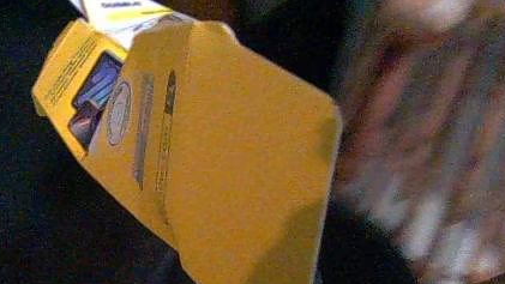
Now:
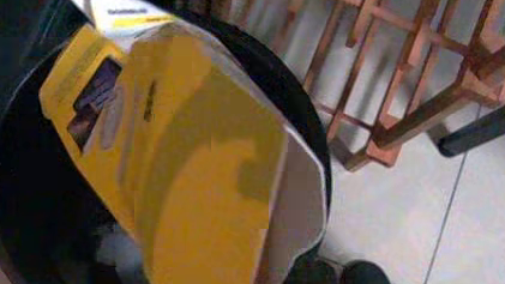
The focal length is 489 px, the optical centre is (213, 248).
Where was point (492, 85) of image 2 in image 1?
out of view
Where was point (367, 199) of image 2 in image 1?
out of view
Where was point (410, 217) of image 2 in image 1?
out of view
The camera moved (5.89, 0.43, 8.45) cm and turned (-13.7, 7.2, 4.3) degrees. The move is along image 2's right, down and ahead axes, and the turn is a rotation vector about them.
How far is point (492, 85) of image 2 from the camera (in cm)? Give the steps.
In image 1: out of view, so can't triangulate
Estimated depth ≈ 35.9 cm
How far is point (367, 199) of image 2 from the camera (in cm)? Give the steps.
In image 1: out of view, so can't triangulate
Estimated depth ≈ 60.9 cm
